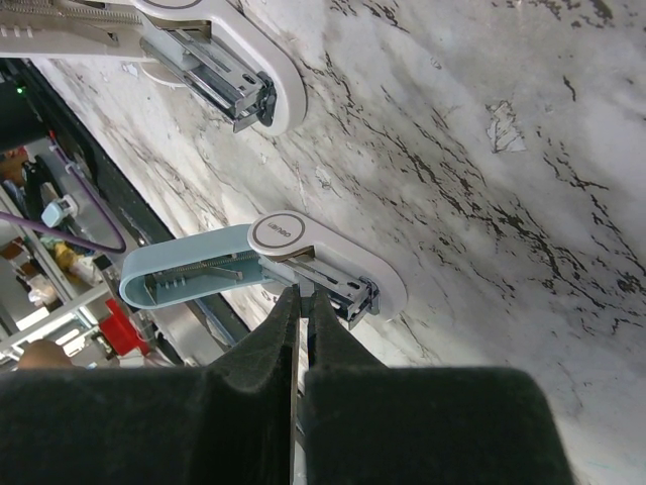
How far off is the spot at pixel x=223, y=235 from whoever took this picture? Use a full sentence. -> The range from the camera to the spot at pixel x=223, y=235 is 159 millimetres.
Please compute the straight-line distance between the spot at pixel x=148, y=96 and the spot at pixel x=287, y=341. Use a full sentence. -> A string stretched from the spot at pixel x=148, y=96 to the spot at pixel x=287, y=341 would measure 182 millimetres.
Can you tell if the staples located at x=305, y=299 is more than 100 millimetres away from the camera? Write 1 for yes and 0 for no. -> 1
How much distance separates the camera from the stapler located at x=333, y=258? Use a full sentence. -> The distance from the camera to the stapler located at x=333, y=258 is 151 millimetres.
